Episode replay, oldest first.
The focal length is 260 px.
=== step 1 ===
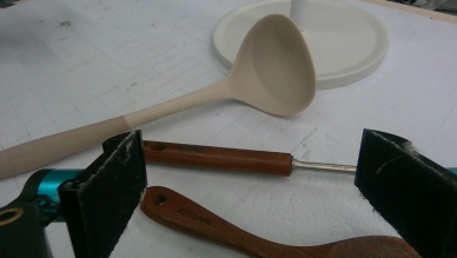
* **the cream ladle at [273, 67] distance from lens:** 233 millimetres.
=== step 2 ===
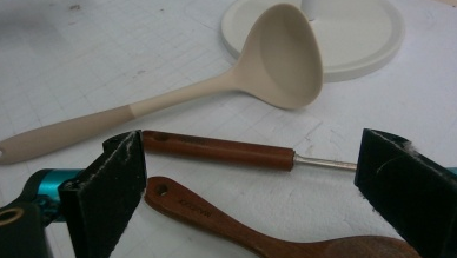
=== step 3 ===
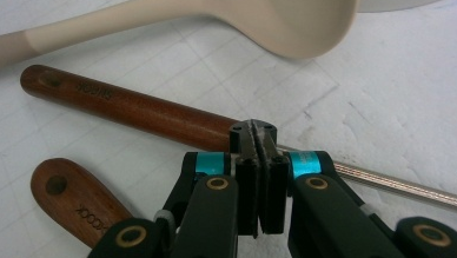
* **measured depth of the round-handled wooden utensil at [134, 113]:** 121 millimetres.
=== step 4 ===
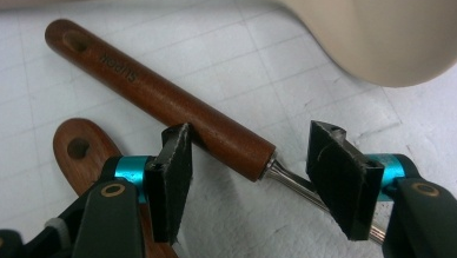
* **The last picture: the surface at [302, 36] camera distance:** 133 millimetres.
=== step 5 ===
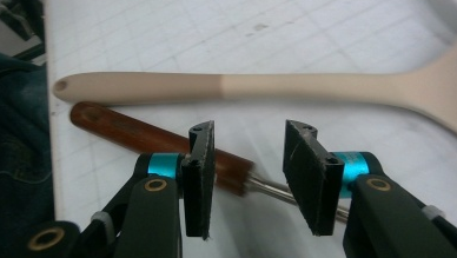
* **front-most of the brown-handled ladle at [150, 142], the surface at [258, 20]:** The brown-handled ladle at [150, 142].
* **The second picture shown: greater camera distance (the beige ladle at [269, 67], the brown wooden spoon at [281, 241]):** The beige ladle.
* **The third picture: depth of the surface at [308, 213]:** 64 millimetres.
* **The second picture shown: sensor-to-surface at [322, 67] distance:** 200 millimetres.
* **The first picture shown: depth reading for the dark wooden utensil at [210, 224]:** 159 millimetres.
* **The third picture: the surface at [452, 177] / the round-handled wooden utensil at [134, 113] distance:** 147 millimetres.
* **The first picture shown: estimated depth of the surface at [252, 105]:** 245 millimetres.
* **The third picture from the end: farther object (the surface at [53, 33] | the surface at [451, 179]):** The surface at [53, 33].
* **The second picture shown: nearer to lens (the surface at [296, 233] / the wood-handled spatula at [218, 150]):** The surface at [296, 233].
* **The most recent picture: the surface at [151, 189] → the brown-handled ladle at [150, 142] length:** 62 millimetres.
